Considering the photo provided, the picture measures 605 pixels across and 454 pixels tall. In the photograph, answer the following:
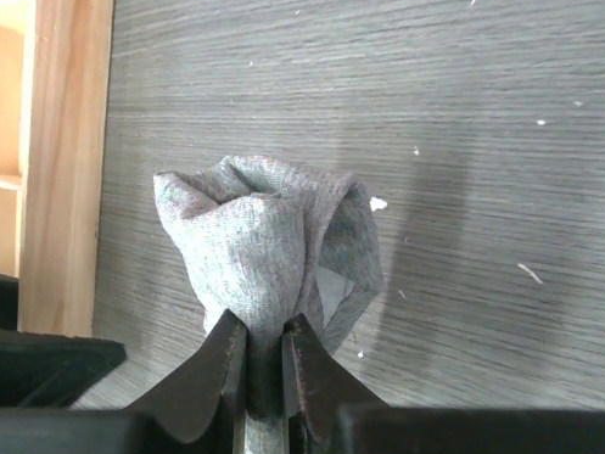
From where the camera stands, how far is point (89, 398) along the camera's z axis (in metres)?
0.350

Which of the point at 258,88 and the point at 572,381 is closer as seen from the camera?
the point at 572,381

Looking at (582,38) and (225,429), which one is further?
(582,38)

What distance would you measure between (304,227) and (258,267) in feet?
0.056

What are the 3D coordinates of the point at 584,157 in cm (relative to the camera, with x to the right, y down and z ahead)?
(9.0, -2.2, 17.4)

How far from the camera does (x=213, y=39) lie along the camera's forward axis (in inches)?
10.75

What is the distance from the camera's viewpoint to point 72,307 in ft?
1.097

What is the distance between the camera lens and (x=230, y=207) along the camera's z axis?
125 mm

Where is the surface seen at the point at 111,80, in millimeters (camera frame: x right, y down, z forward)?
(-119, -91, 327)

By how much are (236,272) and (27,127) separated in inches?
9.35

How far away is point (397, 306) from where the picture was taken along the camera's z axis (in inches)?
8.36

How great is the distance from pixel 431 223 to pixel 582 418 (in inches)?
6.80

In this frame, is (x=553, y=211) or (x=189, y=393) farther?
(x=553, y=211)

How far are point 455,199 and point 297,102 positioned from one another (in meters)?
0.086

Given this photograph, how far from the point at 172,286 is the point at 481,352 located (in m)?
0.173

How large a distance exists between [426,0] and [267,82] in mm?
80

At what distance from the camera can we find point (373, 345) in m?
0.219

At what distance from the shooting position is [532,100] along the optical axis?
0.183 meters

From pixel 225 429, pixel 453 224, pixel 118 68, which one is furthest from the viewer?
pixel 118 68

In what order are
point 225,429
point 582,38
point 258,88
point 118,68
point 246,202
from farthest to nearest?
point 118,68
point 258,88
point 582,38
point 246,202
point 225,429

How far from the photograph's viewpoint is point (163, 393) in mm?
85

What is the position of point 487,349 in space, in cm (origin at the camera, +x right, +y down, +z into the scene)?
(6.7, 4.5, 19.1)

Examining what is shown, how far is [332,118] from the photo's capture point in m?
0.230
